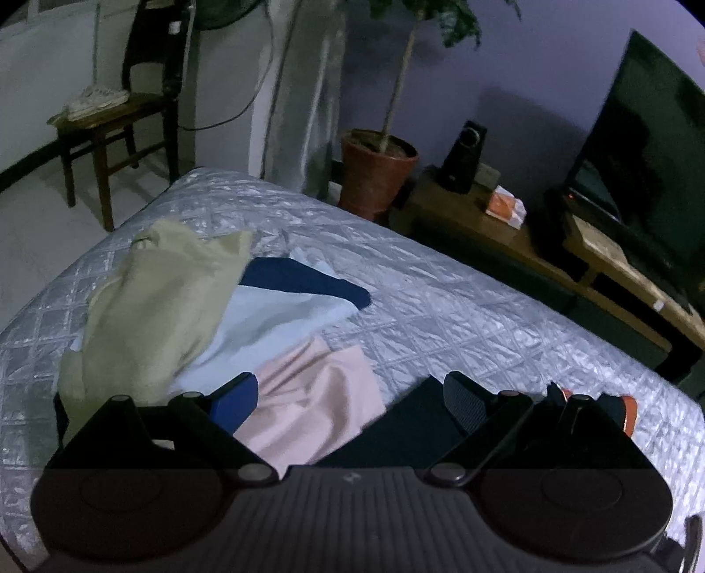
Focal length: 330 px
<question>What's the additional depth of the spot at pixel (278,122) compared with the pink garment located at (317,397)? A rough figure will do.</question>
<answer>The spot at pixel (278,122) is farther from the camera than the pink garment located at (317,397) by 26 inches.</answer>
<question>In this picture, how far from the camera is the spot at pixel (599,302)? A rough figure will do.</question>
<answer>From where the picture was taken, the spot at pixel (599,302) is about 32 inches away.</answer>
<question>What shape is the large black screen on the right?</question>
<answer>It is a flat rectangle.</answer>
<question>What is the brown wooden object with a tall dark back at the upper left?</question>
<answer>It is a chair.</answer>
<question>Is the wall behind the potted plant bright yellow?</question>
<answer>No, it's purplish.</answer>
